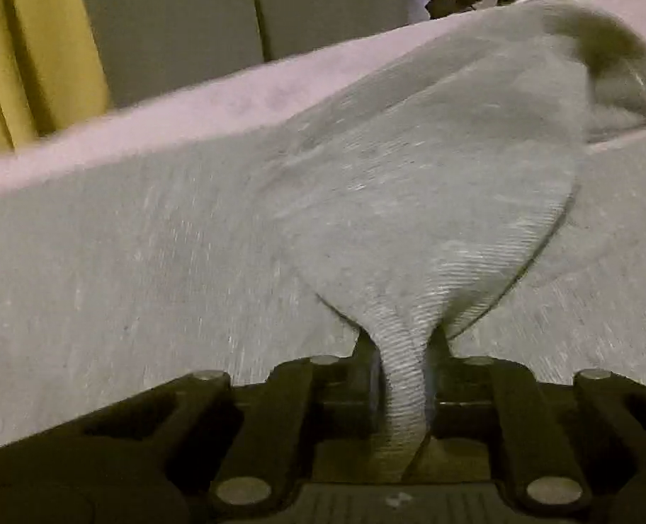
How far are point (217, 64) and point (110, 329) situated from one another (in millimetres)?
990

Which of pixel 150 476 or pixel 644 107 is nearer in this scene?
pixel 150 476

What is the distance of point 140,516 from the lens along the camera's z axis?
55 millimetres

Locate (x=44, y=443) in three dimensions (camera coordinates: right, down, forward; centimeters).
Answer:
(-4.1, 2.7, 6.6)

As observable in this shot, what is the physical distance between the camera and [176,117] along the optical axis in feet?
1.221

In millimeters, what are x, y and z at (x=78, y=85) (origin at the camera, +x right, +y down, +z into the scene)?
(-517, -348, 975)

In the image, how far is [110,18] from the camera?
2.986 ft

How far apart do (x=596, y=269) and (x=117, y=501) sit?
0.588 feet

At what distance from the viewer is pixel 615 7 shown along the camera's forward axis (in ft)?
1.339

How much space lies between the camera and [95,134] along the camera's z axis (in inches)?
14.59

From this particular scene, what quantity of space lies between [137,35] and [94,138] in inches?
28.43

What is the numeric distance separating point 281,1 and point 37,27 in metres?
0.520

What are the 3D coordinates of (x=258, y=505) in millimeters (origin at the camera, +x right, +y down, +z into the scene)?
(-8, 29, 59)

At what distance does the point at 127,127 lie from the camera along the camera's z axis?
370mm

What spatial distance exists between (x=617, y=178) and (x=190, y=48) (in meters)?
0.993

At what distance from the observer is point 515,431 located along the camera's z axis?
70 mm

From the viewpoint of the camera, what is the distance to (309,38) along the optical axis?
1.115 metres

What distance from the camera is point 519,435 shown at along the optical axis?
0.068 meters

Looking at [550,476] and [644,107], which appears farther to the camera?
[644,107]
